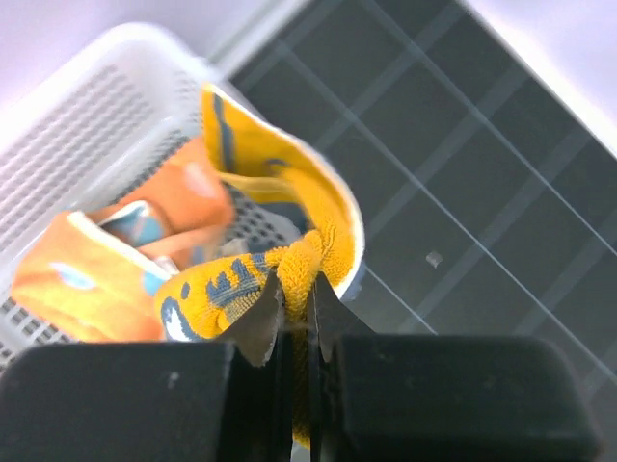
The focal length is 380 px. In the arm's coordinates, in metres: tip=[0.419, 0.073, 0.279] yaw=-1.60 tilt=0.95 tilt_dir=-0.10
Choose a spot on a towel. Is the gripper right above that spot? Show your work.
Towel: at (94, 269)
Spot straight below the gripper: (278, 267)
Offset right in the picture ≈ -0.166 m
Offset up in the picture ≈ 0.000 m
Picture right, in the arm's axes = (cos(yaw), sin(yaw)) = (cos(-1.60), sin(-1.60)) = (-0.029, -1.000)
Picture up, in the arm's axes = (-sin(yaw), cos(yaw)) = (1.000, -0.029)
Move = offset right × picture right + offset up × picture up = -0.166 × (-0.029, -1.000) + 0.000 × (1.000, -0.029) = (0.005, 0.166) m
New position = tip + move = (0.419, 0.073) + (0.005, 0.166) = (0.424, 0.239) m
Distance to move = √(0.005² + 0.166²) = 0.166 m
Lined up (within 0.02 m)? 0.166 ≥ 0.02, so no
